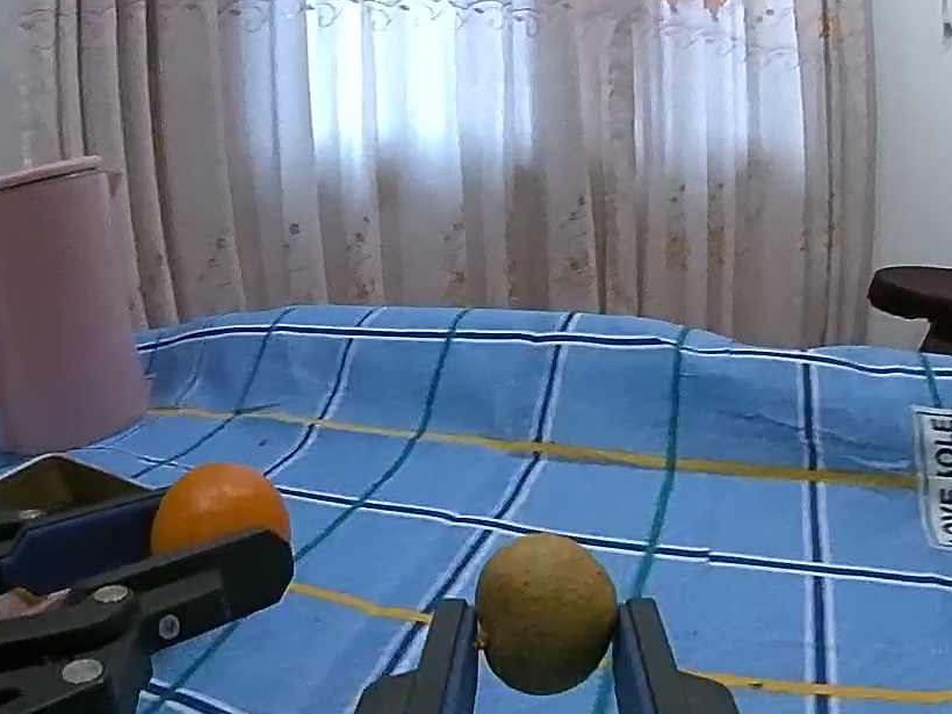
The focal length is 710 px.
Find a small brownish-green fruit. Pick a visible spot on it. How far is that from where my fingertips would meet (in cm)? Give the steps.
Where the fingertips would meet: pixel (544, 632), depth ≈ 12.9 cm
Small brownish-green fruit: pixel (546, 612), depth ≈ 11.1 cm
Forward = object depth − fingertip depth = 11.1 − 12.9 = -1.8 cm
Right of the fingertips ≈ 0.0 cm
Down from the fingertips ≈ -0.9 cm
Straight-line distance = √(forward² + right² + down²) = √((-1.8)² + 0.0² + (-0.9)²) = 2.0 cm
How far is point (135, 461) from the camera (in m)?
0.428
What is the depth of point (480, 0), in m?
1.230
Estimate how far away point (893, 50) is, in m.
2.016
